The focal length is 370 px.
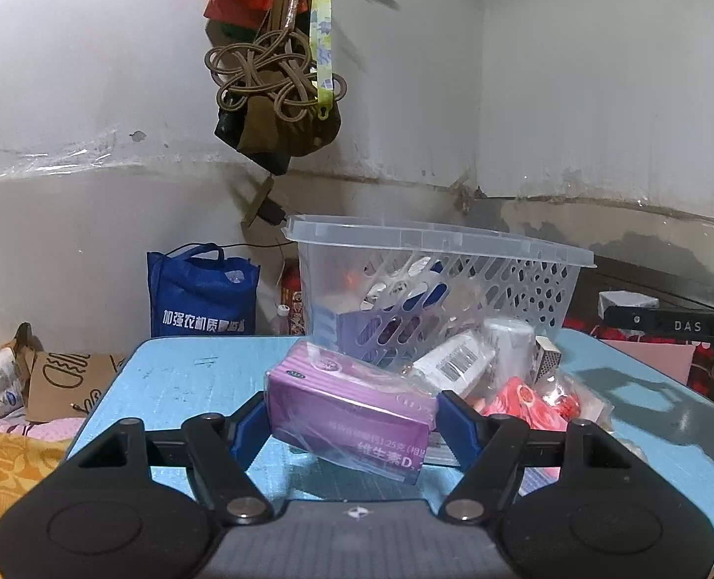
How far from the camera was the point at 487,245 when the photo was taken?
263 millimetres

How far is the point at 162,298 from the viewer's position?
725 millimetres

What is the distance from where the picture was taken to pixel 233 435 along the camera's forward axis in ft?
0.33

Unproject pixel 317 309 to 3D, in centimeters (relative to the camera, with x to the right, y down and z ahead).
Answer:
(-3.0, 1.5, 28.0)

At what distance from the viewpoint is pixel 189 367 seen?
0.977 ft

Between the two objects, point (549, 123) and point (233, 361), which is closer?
point (233, 361)

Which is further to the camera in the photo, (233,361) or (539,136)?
(539,136)

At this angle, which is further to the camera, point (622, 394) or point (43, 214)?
point (43, 214)

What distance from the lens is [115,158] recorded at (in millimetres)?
684

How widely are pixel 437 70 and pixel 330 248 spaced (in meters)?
1.23

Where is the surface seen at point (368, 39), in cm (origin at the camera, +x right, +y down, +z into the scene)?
(3.7, -80.2, 98.5)

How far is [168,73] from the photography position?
70.3cm

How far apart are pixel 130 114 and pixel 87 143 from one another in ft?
0.40

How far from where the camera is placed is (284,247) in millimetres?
972

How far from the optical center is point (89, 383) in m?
0.67

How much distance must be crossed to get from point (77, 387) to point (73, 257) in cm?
29.8

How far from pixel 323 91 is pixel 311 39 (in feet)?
0.45

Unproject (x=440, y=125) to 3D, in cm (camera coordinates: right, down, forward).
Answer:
(30.1, -59.5, 121.7)

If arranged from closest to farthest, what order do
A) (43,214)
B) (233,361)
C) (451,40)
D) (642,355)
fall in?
(233,361) < (43,214) < (642,355) < (451,40)

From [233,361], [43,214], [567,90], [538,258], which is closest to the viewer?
[538,258]

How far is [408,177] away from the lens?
1184 millimetres

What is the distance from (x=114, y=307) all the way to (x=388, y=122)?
95.2cm

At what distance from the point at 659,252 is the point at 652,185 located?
0.678 feet
